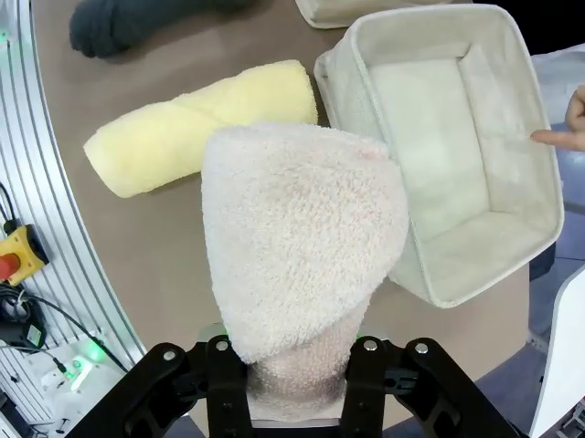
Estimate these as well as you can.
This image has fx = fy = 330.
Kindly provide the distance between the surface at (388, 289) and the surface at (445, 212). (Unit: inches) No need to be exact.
5 inches
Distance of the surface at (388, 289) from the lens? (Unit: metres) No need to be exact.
0.42 metres
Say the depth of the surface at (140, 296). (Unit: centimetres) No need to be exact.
37 centimetres
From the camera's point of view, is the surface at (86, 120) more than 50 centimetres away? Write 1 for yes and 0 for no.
0
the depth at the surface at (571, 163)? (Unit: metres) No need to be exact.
1.29 metres
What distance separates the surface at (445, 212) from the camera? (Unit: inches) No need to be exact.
16 inches
